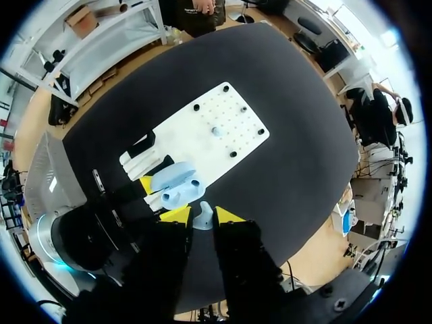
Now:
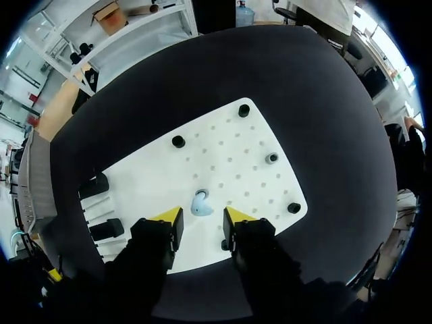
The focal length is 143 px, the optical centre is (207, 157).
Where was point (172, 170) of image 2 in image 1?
[195, 122]
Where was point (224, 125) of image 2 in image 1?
[217, 97]
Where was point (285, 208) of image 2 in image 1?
[256, 132]
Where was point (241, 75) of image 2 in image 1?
[220, 68]
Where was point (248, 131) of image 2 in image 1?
[229, 98]
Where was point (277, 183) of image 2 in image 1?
[249, 121]
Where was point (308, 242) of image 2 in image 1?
[277, 153]
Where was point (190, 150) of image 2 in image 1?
[202, 111]
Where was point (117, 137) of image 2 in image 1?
[150, 113]
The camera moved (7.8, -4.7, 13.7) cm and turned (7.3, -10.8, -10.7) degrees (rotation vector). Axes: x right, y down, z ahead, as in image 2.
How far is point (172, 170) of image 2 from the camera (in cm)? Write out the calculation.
Match in image 1: (195, 122)
Lens distortion: small
Corrected for the turn = (195, 122) rotated by (-7.3, 10.8, 10.7) degrees = (227, 142)
Disparity in x = 227 - 172 = 55 px
Pixels from centre = 227 - 207 = 20 px
Depth = (focal length × move right - pixels from centre × move ahead) / disparity = (143 × 7.8 - 20 × 13.7) / 55 = (1115.4 - 274) / 55 = 841.4 / 55 = 15.3 cm
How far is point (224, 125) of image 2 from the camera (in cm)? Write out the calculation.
Match in image 1: (217, 97)
Lens distortion: too large to triangulate
Estimated depth ≈ 15.7 cm
